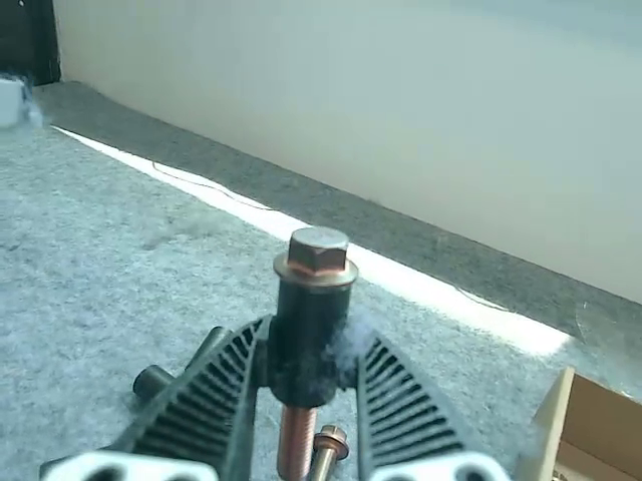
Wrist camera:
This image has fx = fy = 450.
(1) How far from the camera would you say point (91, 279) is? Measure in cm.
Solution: 32.3 cm
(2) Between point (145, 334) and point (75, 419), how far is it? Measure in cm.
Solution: 6.6 cm
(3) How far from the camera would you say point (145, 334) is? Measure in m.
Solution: 0.287 m
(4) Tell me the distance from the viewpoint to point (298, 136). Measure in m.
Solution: 0.532 m
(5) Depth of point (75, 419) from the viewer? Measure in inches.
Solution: 9.1 in
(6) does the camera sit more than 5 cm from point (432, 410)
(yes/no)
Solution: yes
